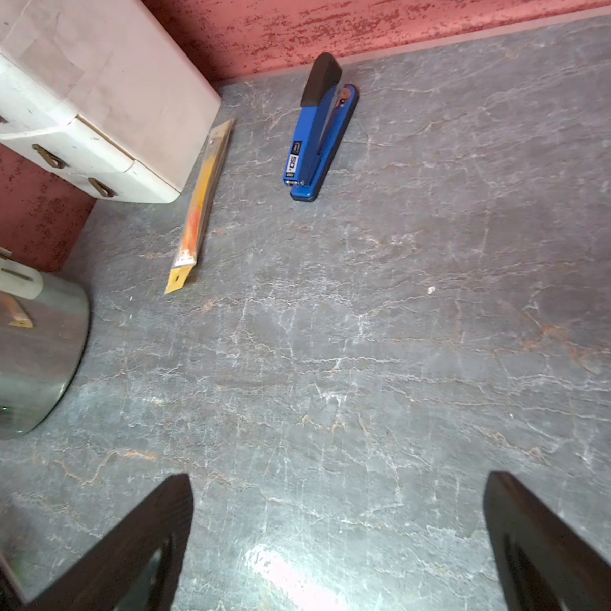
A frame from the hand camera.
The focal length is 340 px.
(1) how much to move the arm left or right and up or down so it lines up with the blue stapler seen at x=330, y=100
Measure in mm.
Solution: Left 6 millimetres, up 102 millimetres.
(2) For this image, determine the depth of the blue stapler seen at x=330, y=100. Measure in mm.
Solution: 395 millimetres.
